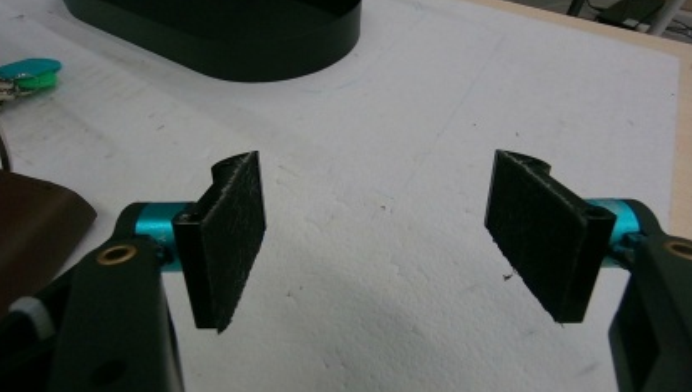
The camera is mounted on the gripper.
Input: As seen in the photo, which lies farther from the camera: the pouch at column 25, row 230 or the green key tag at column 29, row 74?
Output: the green key tag
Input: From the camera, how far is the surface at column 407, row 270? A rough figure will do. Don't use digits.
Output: one hundred fifty-eight millimetres
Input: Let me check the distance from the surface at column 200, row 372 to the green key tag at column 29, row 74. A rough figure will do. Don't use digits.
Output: two hundred thirty-eight millimetres
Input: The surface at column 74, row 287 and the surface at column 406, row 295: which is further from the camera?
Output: the surface at column 406, row 295
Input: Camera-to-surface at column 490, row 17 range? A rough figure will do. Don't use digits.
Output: three hundred seventeen millimetres
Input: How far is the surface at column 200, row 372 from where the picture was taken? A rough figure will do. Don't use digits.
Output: one hundred thirty-one millimetres
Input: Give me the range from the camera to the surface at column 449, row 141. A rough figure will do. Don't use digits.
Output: two hundred twelve millimetres
